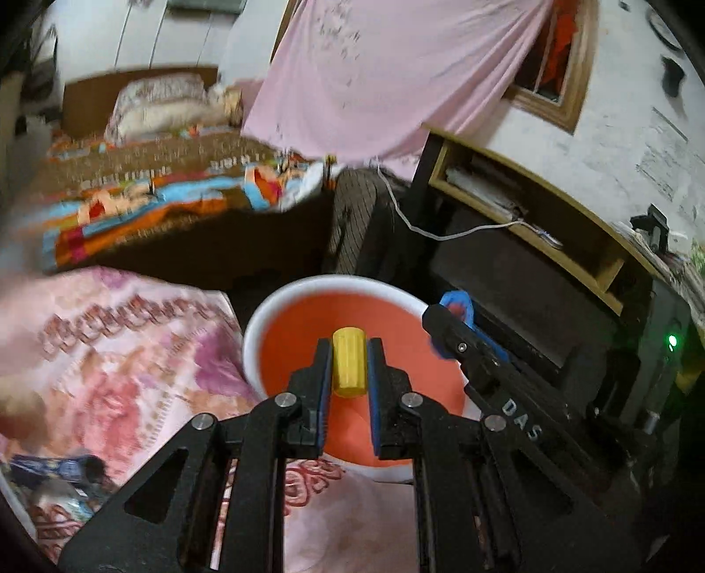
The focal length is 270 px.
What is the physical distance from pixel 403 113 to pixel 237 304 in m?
0.954

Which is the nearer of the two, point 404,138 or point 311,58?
point 404,138

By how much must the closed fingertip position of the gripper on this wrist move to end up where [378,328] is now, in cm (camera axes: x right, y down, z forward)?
(4.7, 3.7, 27.4)

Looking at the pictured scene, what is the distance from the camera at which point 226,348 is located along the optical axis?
212mm

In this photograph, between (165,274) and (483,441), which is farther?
(165,274)

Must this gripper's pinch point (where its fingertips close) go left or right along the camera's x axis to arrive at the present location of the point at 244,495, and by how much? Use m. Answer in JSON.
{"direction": "left", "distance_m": 0.022}

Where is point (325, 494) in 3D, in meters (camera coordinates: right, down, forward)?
(-0.013, 0.128, 0.126)

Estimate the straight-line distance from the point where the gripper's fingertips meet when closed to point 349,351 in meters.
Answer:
0.020

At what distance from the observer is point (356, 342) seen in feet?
0.378

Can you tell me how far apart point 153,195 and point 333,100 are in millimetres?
971

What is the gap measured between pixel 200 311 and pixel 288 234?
598 millimetres

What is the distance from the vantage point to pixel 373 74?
96.3cm

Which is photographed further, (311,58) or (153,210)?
(311,58)

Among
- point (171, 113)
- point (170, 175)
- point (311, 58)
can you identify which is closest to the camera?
point (170, 175)

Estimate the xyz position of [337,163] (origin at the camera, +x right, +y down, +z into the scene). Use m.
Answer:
(-0.035, -0.412, 0.888)

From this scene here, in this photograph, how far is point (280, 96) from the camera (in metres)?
1.315

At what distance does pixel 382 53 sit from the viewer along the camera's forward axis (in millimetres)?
893

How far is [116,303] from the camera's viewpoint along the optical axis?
0.183 meters

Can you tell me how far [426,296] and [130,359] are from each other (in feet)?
3.586

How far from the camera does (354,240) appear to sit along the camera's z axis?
0.865 m

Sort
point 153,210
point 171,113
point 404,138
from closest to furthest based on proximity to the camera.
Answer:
point 153,210, point 404,138, point 171,113

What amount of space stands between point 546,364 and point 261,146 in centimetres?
164.9

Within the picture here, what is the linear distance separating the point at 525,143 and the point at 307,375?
101.7cm

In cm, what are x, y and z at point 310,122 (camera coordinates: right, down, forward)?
(-19.8, -84.3, 125.8)

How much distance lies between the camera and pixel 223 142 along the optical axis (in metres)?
1.216

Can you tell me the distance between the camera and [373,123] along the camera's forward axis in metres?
1.050

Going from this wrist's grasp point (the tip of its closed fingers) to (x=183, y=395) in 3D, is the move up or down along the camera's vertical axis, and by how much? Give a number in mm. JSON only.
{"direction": "down", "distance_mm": 44}
